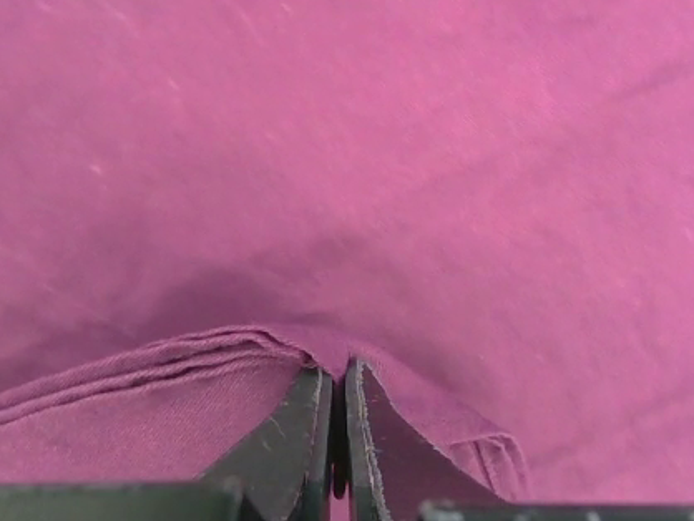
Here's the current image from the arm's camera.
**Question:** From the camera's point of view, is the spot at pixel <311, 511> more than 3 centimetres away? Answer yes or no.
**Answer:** Yes.

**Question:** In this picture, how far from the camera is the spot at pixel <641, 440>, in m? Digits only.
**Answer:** 0.262

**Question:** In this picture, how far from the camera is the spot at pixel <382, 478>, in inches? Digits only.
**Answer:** 3.2

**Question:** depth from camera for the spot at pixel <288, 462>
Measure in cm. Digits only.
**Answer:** 8.6

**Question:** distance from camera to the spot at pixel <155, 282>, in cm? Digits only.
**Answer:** 22.7

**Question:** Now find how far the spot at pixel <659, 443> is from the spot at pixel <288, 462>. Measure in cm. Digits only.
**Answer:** 22.9

